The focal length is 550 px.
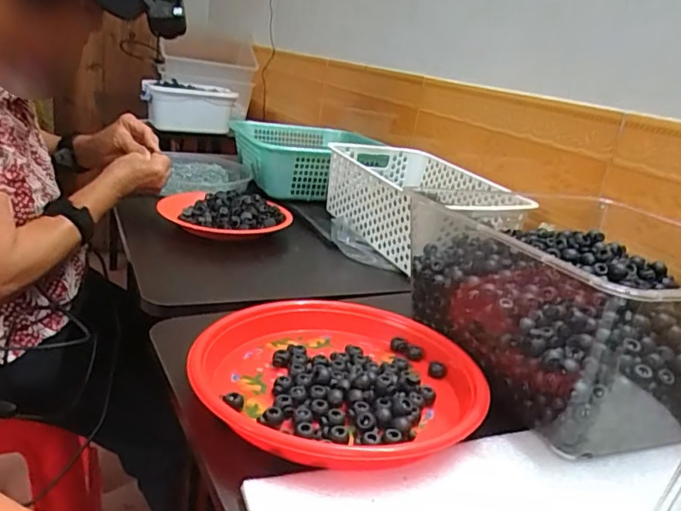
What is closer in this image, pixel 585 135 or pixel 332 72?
pixel 585 135

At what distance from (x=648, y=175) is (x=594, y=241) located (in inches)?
7.70

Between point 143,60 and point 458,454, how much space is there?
1.957 m

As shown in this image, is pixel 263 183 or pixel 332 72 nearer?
pixel 263 183

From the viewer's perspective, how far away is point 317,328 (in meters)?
0.565

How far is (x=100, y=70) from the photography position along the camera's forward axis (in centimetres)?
204.6

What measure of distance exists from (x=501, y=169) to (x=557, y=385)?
0.605 meters

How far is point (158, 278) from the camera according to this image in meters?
0.754

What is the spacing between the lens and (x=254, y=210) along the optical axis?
82.1 centimetres

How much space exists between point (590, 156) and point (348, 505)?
1.923 feet

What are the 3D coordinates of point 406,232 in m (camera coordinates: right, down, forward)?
(0.088, -0.030, 0.732)

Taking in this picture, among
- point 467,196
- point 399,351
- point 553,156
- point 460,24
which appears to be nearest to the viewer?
point 399,351

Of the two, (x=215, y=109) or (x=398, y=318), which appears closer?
(x=398, y=318)

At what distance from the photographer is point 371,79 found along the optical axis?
1.188 m

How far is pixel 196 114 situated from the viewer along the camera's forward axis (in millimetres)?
1481

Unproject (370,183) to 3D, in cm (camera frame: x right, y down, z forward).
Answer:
(4.3, -10.3, 79.6)

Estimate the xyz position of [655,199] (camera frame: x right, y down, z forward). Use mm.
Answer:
(374, -67, 657)

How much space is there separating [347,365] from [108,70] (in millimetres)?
1947

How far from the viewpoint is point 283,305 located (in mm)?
555

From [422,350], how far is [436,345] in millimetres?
14

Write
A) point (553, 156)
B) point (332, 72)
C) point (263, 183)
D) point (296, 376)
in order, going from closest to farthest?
1. point (296, 376)
2. point (553, 156)
3. point (263, 183)
4. point (332, 72)

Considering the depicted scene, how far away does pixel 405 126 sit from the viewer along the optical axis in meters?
1.170

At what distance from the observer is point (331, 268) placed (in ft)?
2.574
